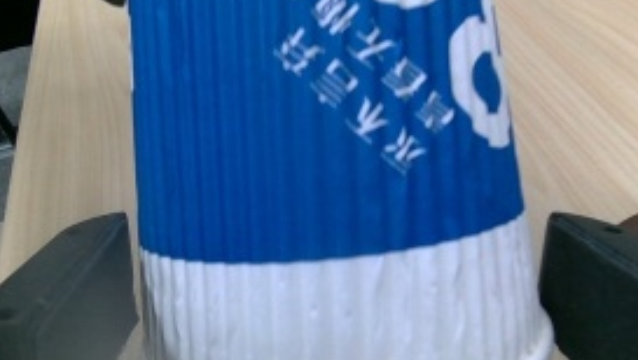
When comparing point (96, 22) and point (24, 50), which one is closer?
point (96, 22)

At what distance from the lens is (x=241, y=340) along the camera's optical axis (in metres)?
0.08

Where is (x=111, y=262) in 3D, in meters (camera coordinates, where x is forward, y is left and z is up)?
(0.083, 0.035, -0.014)

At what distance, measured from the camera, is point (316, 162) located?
75 mm

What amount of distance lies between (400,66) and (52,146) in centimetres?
27.3

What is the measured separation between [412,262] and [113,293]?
0.164ft

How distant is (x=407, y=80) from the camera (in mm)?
76

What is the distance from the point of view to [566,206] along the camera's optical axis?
0.23m

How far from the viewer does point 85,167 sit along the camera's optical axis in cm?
27.5

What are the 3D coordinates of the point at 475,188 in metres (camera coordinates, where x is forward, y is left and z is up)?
(0.082, -0.025, -0.001)

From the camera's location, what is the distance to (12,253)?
0.24 metres

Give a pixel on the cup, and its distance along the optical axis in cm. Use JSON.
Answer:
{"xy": [330, 220], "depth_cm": 7.6}

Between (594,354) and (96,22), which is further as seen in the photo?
(96,22)

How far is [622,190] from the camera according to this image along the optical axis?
23.9cm

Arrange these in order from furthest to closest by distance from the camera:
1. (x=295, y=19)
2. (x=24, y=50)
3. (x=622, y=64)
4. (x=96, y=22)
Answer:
1. (x=24, y=50)
2. (x=96, y=22)
3. (x=622, y=64)
4. (x=295, y=19)

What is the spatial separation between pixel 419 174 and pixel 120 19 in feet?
1.22

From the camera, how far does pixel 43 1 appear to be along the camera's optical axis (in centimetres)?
42.0
